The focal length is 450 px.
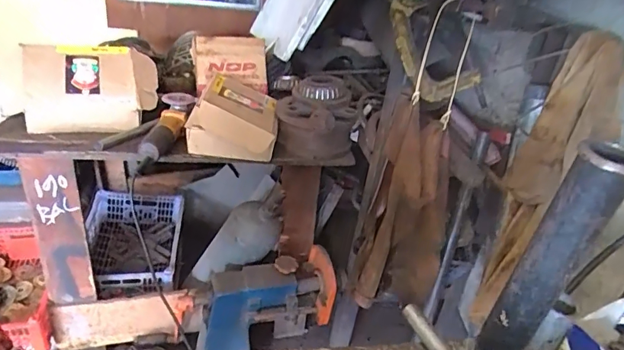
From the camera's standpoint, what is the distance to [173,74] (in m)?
1.583

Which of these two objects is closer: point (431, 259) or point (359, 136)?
point (431, 259)

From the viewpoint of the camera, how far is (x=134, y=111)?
1.152 meters

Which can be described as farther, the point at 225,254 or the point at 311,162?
the point at 225,254

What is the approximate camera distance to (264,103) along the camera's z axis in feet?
4.061

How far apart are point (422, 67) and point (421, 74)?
27mm

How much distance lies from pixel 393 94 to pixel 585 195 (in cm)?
72.9

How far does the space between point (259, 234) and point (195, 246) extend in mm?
979

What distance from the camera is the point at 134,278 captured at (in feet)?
4.631

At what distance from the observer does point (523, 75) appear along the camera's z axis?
3.868ft

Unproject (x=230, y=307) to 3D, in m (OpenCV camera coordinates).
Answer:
(-0.236, 0.383, 1.301)

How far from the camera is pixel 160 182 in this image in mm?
2005

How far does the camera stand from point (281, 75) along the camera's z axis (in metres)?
1.397

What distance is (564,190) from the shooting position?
1.363 ft

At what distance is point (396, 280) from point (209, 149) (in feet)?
2.019

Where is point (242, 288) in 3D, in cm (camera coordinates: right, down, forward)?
(-19.3, 31.4, 124.2)

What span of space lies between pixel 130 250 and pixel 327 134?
0.942m

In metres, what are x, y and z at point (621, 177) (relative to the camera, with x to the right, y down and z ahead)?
(0.258, 0.002, 0.374)

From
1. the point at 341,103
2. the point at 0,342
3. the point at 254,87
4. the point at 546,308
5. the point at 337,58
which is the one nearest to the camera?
the point at 0,342

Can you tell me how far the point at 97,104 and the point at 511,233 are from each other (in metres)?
1.047

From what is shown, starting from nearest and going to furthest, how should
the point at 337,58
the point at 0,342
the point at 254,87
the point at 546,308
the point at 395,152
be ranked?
the point at 0,342 < the point at 546,308 < the point at 395,152 < the point at 254,87 < the point at 337,58

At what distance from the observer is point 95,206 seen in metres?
1.699

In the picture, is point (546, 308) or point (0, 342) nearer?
point (0, 342)
